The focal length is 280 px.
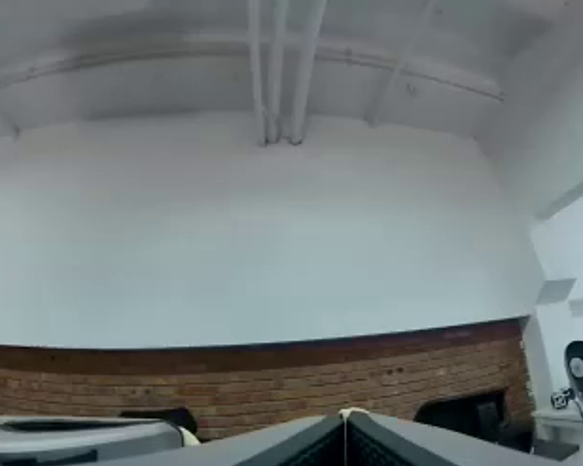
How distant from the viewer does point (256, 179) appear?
1.929 meters

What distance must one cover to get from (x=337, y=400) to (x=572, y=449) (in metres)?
1.220

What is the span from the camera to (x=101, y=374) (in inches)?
57.28

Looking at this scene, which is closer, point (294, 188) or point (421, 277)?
point (421, 277)

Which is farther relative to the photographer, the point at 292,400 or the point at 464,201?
the point at 464,201

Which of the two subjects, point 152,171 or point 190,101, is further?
point 190,101

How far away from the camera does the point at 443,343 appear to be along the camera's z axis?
1.608m

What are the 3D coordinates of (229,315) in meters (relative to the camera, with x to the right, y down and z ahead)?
(-0.343, 0.439, 1.523)

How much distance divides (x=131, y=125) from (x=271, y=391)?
2134 mm

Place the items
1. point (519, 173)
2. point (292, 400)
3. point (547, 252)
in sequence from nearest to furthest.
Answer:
point (292, 400), point (547, 252), point (519, 173)

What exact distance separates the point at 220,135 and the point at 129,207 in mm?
799

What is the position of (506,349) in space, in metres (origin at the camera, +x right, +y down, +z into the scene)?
(1.546, 0.825, 1.590)

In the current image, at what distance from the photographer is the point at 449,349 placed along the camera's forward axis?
5.220 feet

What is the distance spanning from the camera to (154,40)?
179.2 centimetres

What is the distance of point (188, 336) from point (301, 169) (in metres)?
1.278

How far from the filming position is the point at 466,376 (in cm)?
150.9

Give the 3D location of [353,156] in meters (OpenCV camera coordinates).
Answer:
(0.443, -0.579, 2.085)

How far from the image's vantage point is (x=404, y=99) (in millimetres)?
2084

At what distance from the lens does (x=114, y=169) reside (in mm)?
1919

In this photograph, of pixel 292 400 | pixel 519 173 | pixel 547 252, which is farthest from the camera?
pixel 519 173

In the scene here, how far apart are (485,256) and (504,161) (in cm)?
92.1

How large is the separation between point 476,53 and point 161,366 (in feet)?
10.162

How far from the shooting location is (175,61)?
182.0cm
